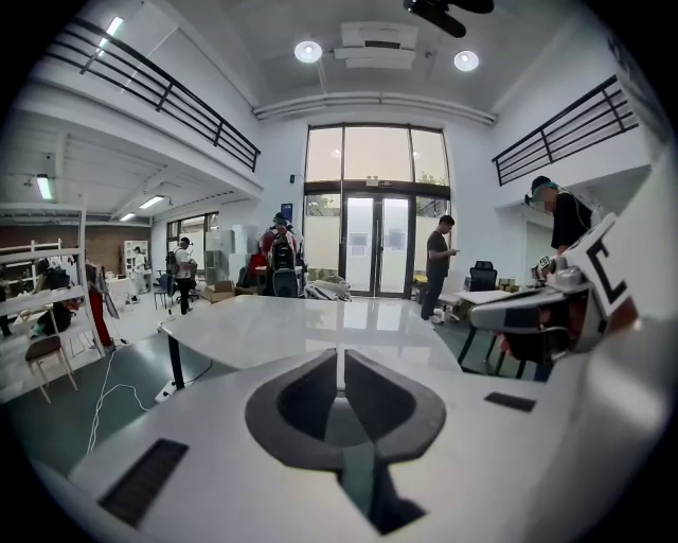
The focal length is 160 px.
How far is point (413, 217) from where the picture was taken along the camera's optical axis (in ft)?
11.659

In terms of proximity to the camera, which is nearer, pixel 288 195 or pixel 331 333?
pixel 331 333

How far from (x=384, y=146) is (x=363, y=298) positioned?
3.907 meters

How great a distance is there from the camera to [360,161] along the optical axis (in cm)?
349.6

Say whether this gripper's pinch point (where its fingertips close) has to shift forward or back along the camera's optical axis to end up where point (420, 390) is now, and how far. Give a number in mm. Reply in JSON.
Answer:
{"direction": "back", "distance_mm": 54}

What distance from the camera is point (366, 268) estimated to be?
383.1 cm

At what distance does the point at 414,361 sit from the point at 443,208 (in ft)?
14.195

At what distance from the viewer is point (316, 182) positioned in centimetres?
364.0

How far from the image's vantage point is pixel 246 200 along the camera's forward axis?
3.523 metres

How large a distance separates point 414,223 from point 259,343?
3958mm

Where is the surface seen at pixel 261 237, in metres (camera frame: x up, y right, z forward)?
(0.802, -1.848, 3.498)

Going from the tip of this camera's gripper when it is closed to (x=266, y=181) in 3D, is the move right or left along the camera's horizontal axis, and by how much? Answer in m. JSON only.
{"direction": "left", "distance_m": 1.817}

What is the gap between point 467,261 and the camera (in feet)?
10.441

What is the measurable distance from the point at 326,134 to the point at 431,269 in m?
4.192

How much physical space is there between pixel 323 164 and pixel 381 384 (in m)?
4.465

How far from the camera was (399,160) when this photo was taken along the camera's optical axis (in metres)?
3.417

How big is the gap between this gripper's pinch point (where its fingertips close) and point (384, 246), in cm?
380.4

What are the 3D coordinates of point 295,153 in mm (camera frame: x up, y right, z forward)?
(2907, -1104, 3349)

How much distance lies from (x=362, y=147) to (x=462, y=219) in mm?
2995

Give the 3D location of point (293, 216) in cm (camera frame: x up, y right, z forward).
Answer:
(124.6, -105.2, 349.2)

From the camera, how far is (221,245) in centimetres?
329.9

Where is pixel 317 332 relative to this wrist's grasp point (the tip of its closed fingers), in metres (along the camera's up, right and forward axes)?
(-0.197, -0.100, 0.515)

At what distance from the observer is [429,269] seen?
7.932 ft

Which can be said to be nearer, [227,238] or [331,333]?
[331,333]
